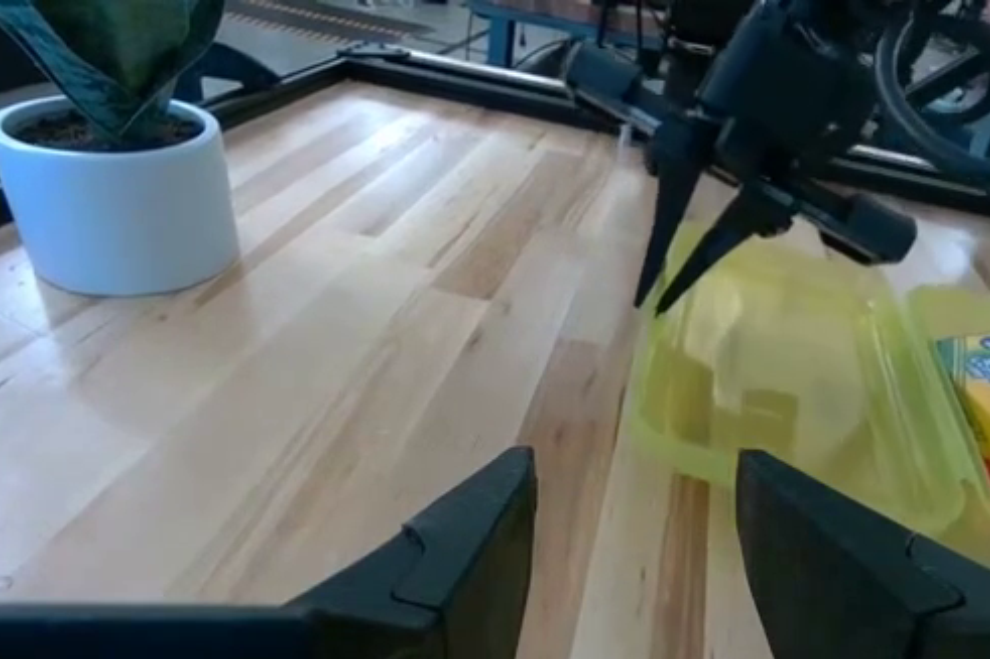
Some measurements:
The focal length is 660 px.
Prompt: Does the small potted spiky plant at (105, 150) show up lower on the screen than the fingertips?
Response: No.

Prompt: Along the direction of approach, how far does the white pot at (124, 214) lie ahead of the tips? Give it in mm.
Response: Still 215 millimeters.

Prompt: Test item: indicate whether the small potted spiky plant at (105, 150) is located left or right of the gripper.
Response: Left!

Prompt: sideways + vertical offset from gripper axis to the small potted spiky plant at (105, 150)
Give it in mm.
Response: You'd move 238 millimeters to the left and 48 millimeters up.

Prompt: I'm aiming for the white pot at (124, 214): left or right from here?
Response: Going by the photo, left.

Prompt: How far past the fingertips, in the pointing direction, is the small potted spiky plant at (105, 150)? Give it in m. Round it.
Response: Estimated 0.22 meters.

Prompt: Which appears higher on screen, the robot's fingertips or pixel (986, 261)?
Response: In the image, pixel (986, 261) appears higher than the robot's fingertips.

